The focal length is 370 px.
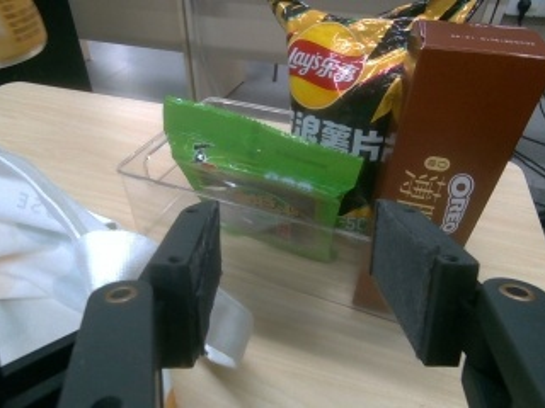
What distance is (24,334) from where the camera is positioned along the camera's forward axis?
0.251 m

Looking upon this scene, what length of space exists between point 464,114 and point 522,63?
0.028 m

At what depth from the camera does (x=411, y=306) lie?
80 millimetres

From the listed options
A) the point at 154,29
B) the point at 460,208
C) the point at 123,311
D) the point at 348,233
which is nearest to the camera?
the point at 123,311

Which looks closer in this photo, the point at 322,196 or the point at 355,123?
the point at 322,196

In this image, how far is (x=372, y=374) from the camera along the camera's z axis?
243 mm

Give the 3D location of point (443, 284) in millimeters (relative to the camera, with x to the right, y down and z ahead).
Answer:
(32, 15, 70)

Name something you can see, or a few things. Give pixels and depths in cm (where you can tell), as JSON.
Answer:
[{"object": "clear tray", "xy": [150, 160]}, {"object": "green pack", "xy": [261, 182], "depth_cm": 22.1}, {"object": "brown box", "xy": [462, 128], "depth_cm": 17.5}, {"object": "chip bag", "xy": [346, 77], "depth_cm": 23.6}]

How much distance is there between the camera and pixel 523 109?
0.164 meters

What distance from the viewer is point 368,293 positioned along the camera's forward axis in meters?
0.266

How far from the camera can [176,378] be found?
23.8 cm

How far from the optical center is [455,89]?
16.6 cm

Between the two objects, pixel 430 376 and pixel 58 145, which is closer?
pixel 430 376

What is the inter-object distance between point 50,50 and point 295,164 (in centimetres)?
145.1

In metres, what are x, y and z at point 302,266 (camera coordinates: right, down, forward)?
(0.024, 0.051, 0.306)

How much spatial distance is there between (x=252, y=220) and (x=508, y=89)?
17.0cm

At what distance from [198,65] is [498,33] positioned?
65.61 inches

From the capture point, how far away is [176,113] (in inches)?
8.33
